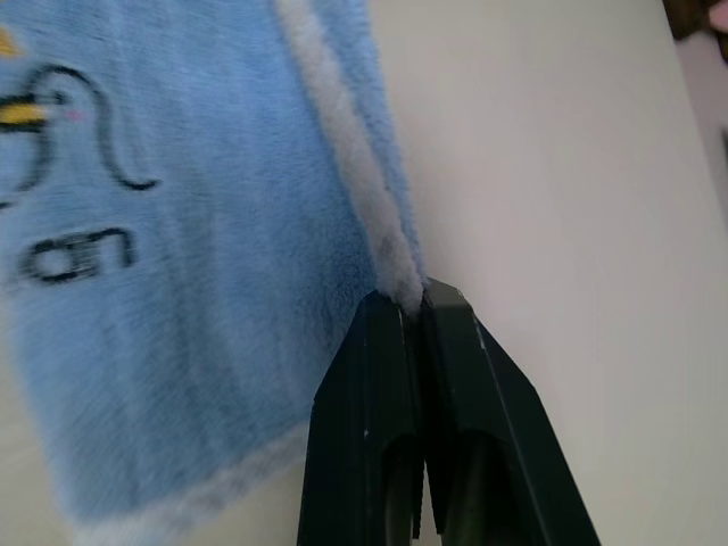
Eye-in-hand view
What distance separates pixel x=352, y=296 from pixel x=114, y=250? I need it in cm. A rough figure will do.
5 cm
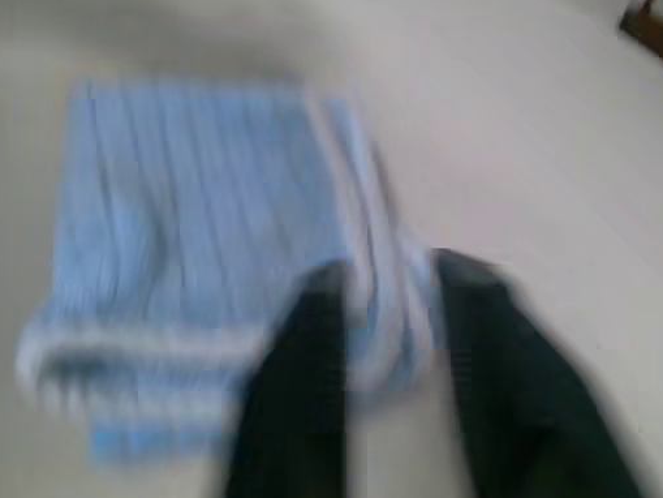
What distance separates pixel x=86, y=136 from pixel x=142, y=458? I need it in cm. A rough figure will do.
12 cm
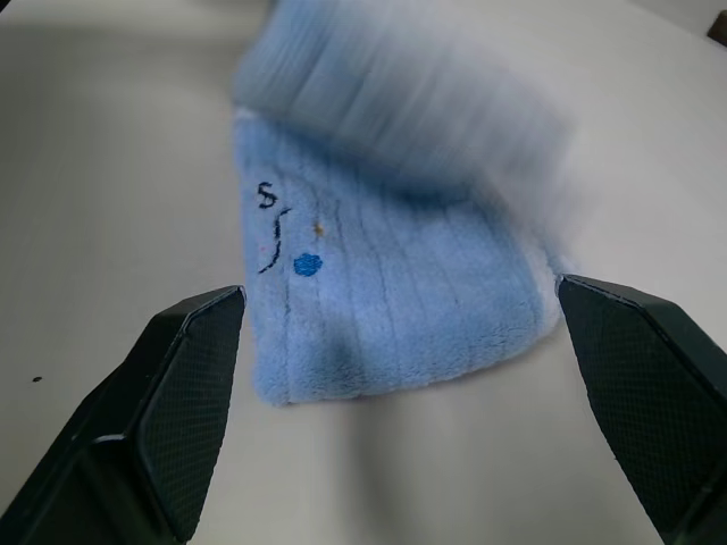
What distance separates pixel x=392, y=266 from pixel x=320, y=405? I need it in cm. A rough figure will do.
7 cm
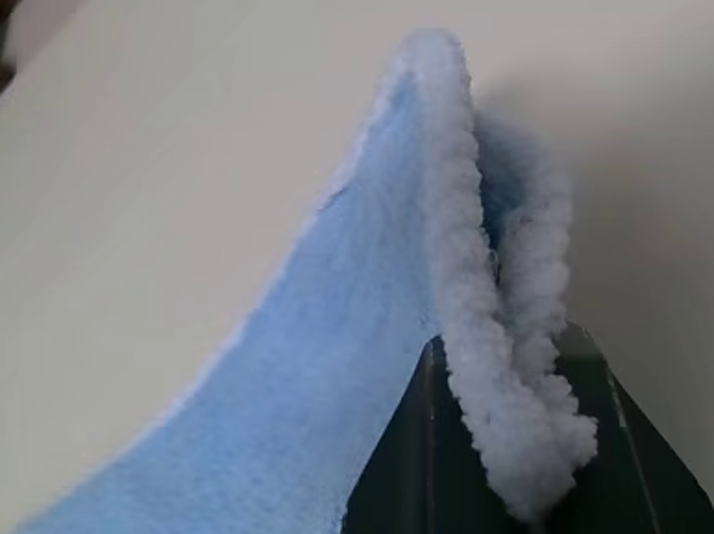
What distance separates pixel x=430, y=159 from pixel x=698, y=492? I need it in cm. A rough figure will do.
4 cm
